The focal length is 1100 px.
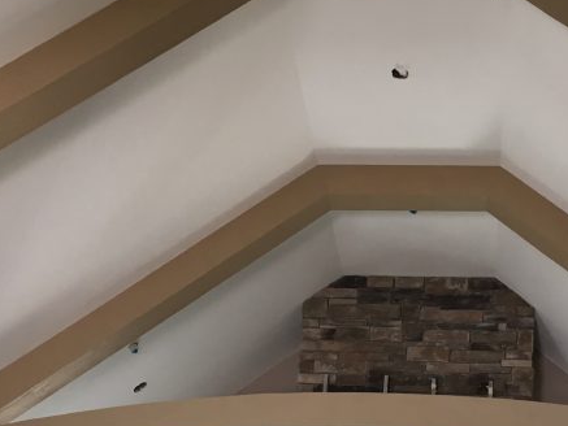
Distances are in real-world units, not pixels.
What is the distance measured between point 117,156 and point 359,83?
1.24m

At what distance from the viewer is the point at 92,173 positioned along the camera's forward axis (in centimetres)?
492

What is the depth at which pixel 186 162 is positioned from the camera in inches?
206

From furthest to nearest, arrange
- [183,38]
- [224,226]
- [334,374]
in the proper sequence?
1. [334,374]
2. [224,226]
3. [183,38]

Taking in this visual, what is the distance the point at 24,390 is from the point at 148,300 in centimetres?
74

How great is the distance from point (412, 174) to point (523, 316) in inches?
61.1

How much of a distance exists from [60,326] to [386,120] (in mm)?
1942

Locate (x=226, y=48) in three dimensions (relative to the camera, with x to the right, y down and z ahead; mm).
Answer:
(-242, -710, 4877)

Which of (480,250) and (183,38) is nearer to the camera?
(183,38)

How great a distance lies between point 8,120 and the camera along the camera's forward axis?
4222 mm

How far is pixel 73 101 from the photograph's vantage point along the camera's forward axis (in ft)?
14.3

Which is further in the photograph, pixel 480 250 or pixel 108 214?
pixel 480 250

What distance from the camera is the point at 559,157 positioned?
5345 mm

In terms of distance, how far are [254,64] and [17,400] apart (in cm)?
201

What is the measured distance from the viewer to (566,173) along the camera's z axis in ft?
17.7

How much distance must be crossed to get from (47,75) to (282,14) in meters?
1.17

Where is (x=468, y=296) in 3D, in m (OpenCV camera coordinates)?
(1.22, 0.55, 7.17)

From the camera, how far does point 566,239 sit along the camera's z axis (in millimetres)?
5619

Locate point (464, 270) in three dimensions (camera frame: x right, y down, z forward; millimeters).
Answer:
(1190, 379, 7158)

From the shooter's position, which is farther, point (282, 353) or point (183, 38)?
point (282, 353)

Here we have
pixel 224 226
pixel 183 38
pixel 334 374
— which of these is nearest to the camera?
pixel 183 38

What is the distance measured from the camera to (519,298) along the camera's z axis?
706 centimetres

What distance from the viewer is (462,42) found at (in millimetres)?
5047
